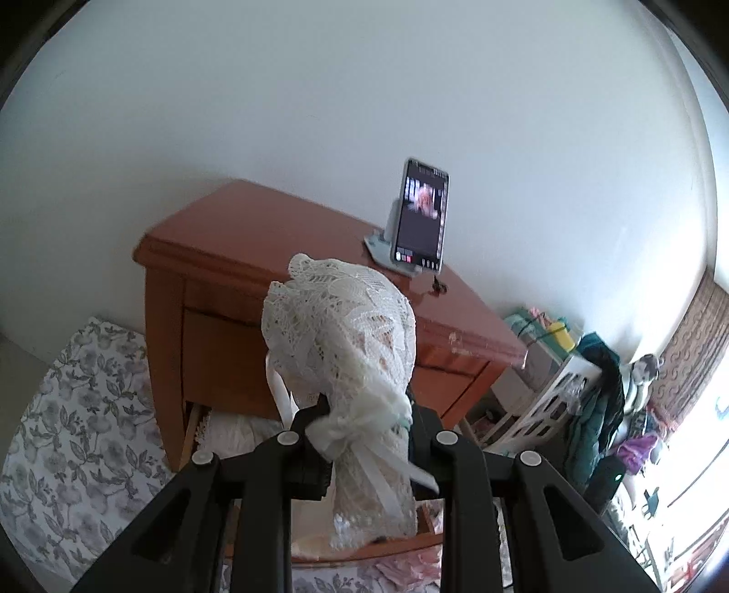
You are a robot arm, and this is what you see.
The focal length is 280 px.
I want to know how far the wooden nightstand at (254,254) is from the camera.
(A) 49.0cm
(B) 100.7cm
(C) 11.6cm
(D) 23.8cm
D
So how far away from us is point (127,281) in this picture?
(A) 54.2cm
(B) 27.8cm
A
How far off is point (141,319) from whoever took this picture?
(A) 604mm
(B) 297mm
A
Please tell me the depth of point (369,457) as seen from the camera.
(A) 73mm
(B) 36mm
A
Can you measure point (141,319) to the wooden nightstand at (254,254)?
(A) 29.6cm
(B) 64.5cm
B
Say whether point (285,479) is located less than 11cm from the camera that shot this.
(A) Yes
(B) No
A
